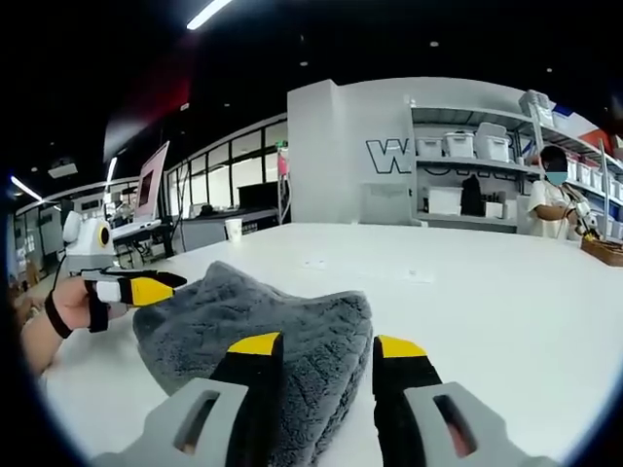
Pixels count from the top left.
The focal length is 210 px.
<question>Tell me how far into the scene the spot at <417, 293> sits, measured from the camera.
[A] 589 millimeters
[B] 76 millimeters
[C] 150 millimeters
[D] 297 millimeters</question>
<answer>D</answer>
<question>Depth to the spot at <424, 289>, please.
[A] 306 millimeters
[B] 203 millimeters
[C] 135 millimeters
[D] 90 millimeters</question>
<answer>A</answer>
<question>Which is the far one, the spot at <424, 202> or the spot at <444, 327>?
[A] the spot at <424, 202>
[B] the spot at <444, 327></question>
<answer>A</answer>
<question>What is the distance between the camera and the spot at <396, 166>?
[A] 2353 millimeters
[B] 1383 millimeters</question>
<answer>A</answer>
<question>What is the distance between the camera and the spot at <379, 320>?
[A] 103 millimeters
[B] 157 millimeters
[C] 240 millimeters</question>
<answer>C</answer>
